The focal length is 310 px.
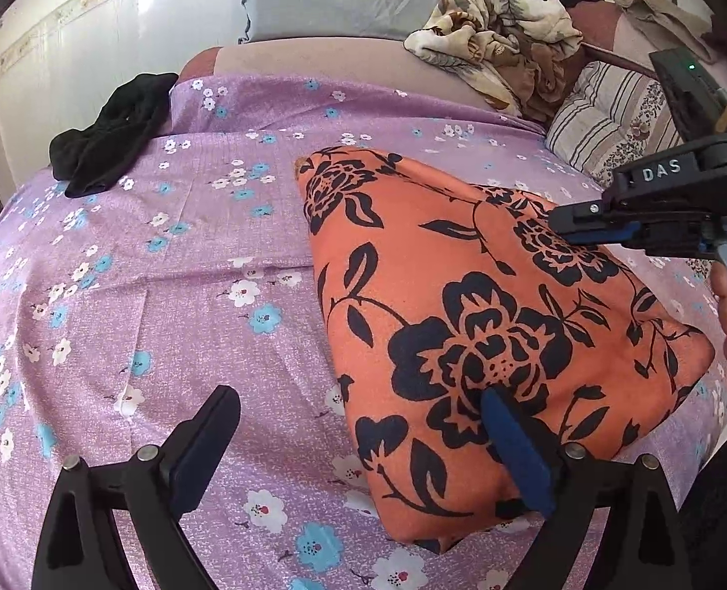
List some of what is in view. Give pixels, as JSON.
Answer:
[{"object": "black crumpled garment", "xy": [105, 134]}]

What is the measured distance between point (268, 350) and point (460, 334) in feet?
0.36

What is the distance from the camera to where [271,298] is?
7.84 inches

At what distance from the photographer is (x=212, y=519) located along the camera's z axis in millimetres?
94

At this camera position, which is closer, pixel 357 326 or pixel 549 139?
pixel 357 326

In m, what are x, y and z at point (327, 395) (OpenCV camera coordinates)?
(-0.018, 0.051, 0.151)

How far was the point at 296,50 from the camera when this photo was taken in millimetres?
458

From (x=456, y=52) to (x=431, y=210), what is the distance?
1.935 ft

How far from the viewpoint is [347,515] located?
104mm

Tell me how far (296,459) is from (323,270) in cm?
9.2

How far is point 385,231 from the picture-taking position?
0.480 ft

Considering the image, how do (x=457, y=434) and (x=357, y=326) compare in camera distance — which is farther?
(x=357, y=326)

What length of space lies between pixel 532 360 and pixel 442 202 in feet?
0.33

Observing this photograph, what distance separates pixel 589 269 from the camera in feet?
0.49

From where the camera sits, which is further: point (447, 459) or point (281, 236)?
point (281, 236)

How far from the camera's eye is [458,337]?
0.11 m

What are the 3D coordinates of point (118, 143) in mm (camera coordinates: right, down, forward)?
(-429, -272, 359)

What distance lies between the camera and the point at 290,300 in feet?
0.66
